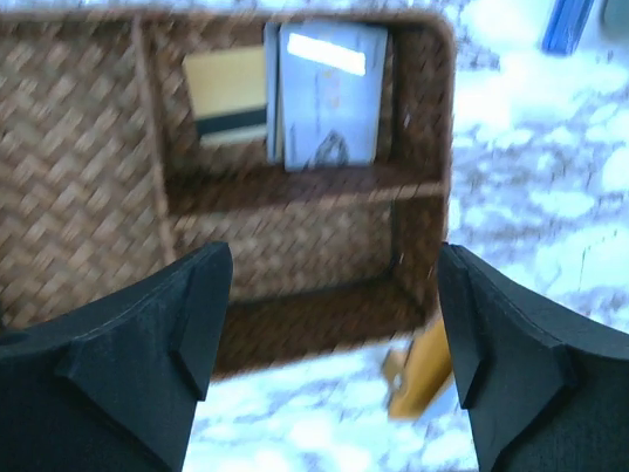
(1) Would you say the woven tray at column 98, row 187 is left or right of the gripper?
Solution: That's left.
(2) Please tell me the depth of the woven tray at column 98, row 187 as seen from the camera.
Solution: The woven tray at column 98, row 187 sits about 10.8 in away.
